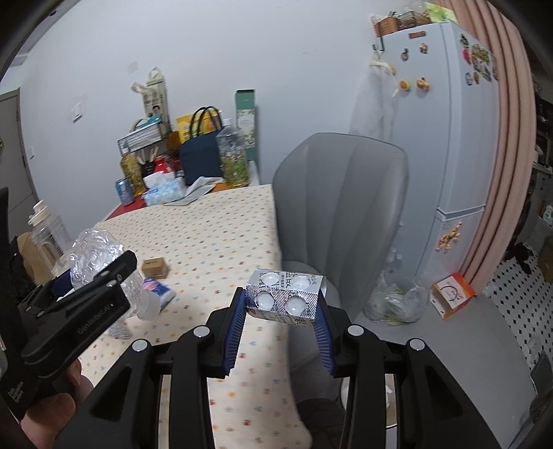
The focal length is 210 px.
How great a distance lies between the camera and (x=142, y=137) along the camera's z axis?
77.2 cm

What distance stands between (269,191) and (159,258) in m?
0.38

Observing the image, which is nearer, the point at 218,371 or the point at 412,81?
the point at 218,371

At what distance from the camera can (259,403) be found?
175 mm

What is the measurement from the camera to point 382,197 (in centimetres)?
42.8

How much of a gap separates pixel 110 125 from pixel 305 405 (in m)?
1.46

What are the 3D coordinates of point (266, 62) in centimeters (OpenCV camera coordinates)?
(-4.8, -84.3, 76.8)

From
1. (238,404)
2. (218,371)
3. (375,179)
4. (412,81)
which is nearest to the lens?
(218,371)

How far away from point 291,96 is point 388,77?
0.52 m

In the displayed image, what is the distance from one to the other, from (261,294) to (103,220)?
2.952 feet

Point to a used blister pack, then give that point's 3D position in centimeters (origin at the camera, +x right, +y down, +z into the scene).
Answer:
(284, 296), at (0.5, 3.2, 11.0)

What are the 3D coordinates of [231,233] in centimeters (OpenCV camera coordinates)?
(-9.7, -0.6, 45.5)

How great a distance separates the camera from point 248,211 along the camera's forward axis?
1.732 feet

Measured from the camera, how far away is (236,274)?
34.9cm

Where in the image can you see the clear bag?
(397, 304)

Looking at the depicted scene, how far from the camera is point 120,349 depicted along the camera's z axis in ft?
0.73

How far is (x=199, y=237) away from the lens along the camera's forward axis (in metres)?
0.46

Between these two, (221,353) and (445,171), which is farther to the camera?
(445,171)

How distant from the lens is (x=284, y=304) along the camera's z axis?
0.11m
